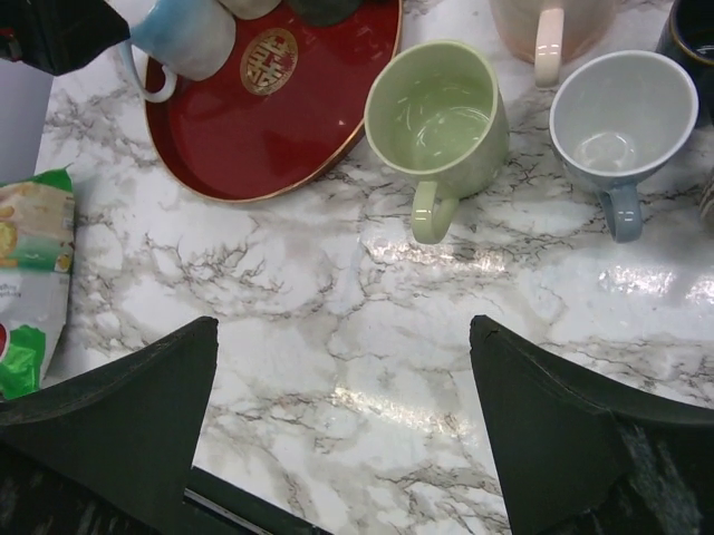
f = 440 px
### Estimate the distance from the fingertips to the green mug. [cm] Return JSON.
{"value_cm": 24.0}

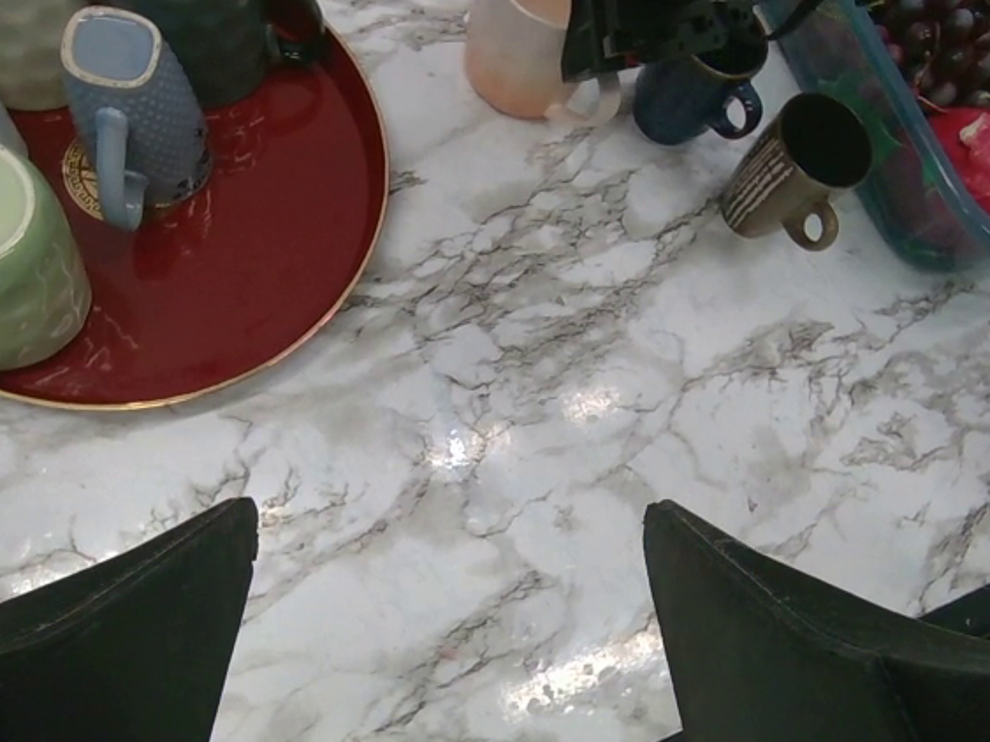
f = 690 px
### Estimate the distance from the fingertips to the pink mug seen at (514, 36). [cm] Return JSON.
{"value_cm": 36.0}

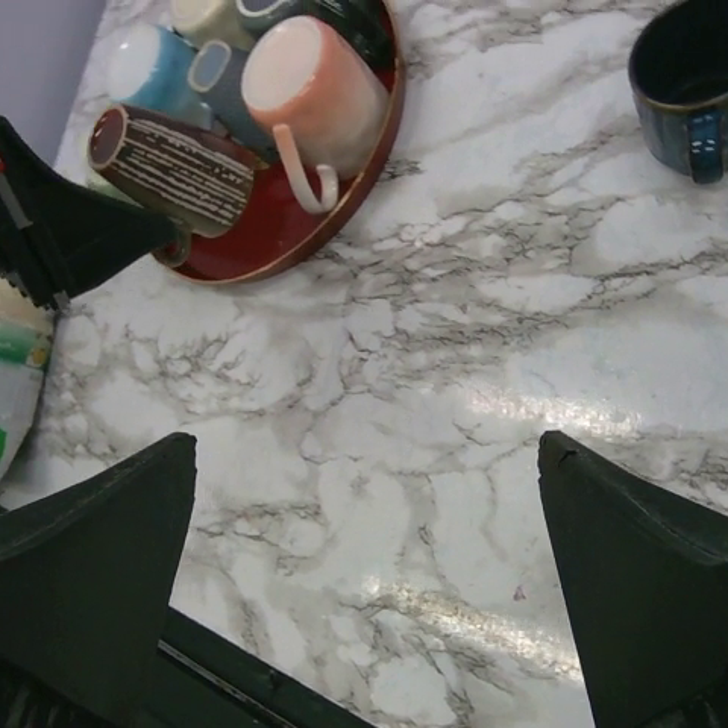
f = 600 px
### Estimate the distance from the fingertips to the red tray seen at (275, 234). [cm] Return JSON.
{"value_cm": 39.2}

